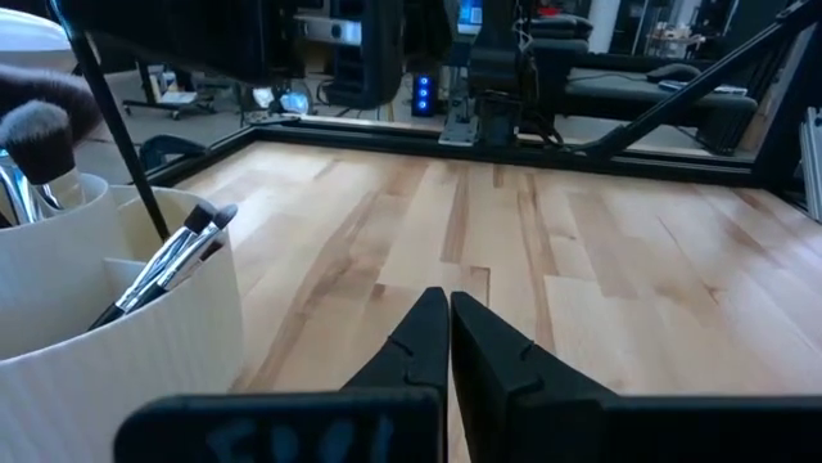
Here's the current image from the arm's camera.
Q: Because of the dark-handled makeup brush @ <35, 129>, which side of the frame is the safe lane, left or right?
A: right
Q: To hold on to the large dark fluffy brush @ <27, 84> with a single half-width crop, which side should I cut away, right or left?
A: right
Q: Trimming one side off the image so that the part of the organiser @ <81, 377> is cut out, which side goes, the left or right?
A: left
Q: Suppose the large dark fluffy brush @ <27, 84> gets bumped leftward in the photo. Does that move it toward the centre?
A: no
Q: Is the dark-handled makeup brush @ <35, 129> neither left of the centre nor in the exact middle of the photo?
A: no
